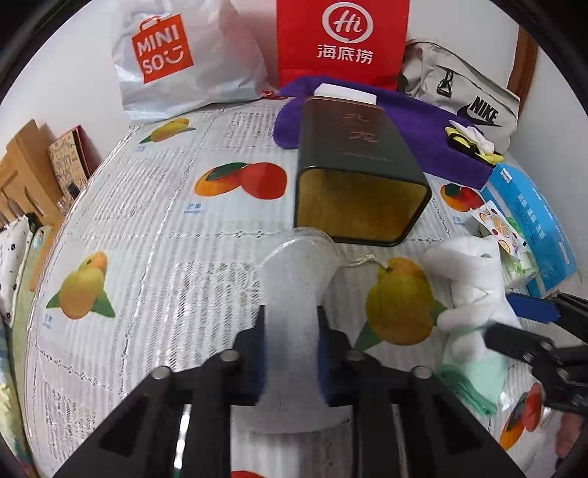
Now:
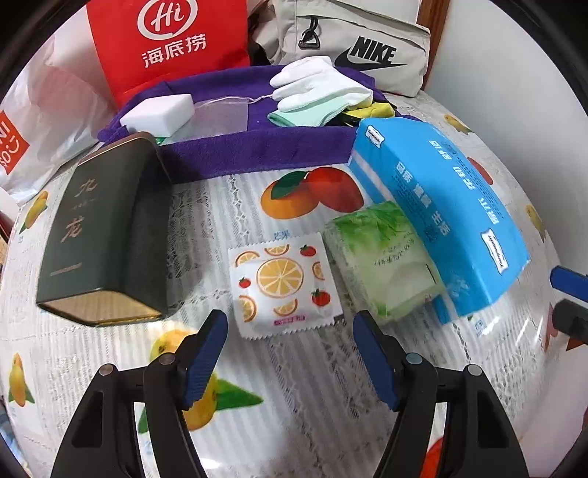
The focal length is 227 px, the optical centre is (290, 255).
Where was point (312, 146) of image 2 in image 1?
[467, 170]
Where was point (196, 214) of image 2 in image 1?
hidden
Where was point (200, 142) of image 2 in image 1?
[410, 136]
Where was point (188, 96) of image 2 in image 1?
[374, 97]
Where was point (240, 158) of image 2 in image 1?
[427, 160]
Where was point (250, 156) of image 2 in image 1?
[433, 161]
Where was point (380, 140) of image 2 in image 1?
[510, 178]
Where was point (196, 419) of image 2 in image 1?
[418, 334]
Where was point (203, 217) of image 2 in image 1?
hidden
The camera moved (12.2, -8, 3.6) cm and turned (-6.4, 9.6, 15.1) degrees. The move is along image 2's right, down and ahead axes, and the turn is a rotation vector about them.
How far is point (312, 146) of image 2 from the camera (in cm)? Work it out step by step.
Match in image 1: (467, 170)
Lens distortion: too large to triangulate
Depth by eye ≈ 17.2 cm
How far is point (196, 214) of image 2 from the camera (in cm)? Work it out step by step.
Match in image 1: hidden, so can't triangulate
Depth by eye ≈ 16.1 cm
